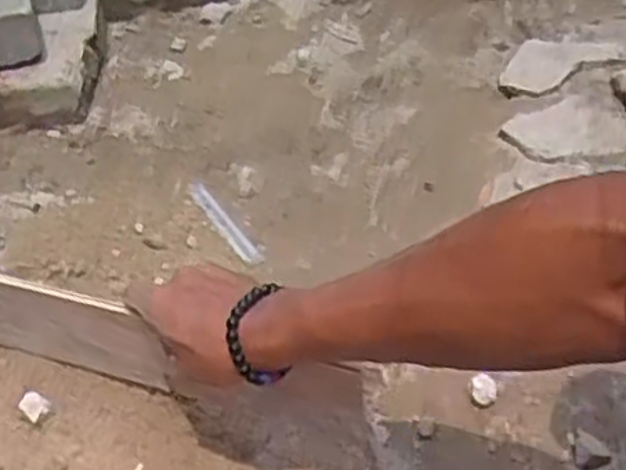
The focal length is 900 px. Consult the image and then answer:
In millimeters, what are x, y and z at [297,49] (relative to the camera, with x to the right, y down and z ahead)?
(-18, -216, 1041)

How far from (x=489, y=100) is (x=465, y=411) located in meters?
0.388

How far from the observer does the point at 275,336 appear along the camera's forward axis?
51.6 cm

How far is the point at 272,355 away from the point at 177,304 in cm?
8.5

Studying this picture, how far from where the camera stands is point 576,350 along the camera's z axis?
16.71 inches

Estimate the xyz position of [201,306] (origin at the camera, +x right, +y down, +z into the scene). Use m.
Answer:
(-0.072, 0.045, 0.571)

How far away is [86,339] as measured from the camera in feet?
2.188

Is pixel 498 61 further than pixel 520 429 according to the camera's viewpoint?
Yes

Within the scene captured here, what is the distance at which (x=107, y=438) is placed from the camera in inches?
26.45

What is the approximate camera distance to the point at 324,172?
2.981 ft

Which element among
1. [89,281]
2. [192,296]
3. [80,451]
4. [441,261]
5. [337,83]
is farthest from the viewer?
[337,83]

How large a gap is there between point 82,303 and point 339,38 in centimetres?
54.1

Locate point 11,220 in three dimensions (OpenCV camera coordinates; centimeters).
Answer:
(-28.9, -1.4, 84.7)

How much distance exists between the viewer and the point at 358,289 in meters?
0.477

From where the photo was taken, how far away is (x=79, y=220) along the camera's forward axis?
33.75 inches

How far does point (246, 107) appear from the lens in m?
0.984

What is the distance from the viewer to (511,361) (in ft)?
1.485

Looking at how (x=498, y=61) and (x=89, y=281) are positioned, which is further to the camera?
(x=498, y=61)

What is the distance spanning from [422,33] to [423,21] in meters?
0.021

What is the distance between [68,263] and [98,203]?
0.268 feet

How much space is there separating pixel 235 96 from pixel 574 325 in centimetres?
64.0

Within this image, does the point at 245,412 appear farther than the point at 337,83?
No

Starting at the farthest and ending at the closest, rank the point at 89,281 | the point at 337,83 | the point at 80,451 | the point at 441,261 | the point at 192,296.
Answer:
the point at 337,83 → the point at 89,281 → the point at 80,451 → the point at 192,296 → the point at 441,261
